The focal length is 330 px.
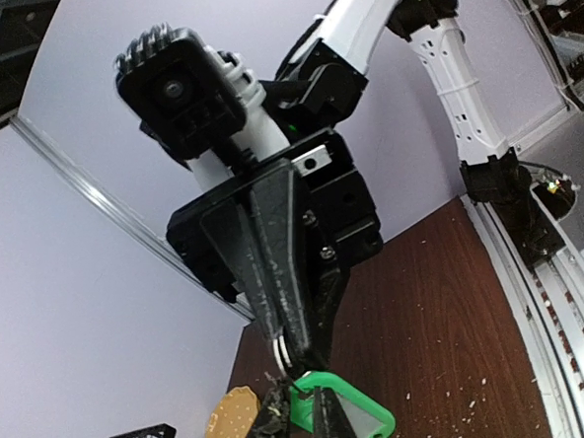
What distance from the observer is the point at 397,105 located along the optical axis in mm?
563

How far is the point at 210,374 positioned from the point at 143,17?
85.2 centimetres

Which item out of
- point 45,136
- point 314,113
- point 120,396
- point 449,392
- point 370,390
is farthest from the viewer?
point 45,136

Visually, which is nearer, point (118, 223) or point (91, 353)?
point (91, 353)

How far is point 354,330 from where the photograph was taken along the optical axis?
599mm

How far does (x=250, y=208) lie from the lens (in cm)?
14.5

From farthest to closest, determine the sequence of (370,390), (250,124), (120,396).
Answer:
(120,396) → (370,390) → (250,124)

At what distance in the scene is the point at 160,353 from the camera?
71.7cm

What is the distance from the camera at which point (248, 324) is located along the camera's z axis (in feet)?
3.206

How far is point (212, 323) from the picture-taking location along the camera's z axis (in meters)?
0.888

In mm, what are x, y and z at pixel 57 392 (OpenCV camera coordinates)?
(-472, 340, 487)

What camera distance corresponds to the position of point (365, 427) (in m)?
0.096

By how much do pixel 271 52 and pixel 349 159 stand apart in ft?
1.642

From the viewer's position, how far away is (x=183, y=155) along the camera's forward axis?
0.432 ft

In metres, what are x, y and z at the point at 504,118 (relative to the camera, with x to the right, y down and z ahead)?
(0.426, -0.205, 0.554)

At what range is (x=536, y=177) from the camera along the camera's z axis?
468 millimetres

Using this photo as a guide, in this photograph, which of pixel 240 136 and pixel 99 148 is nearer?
pixel 240 136

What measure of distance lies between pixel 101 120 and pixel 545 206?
0.934 m

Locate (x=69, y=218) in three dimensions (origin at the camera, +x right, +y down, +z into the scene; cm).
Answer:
(-57.6, -0.6, 72.9)

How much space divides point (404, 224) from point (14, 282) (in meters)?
0.880

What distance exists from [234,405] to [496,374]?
1.900ft

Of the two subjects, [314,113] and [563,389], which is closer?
[314,113]

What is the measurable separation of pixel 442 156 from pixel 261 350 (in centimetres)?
61.9
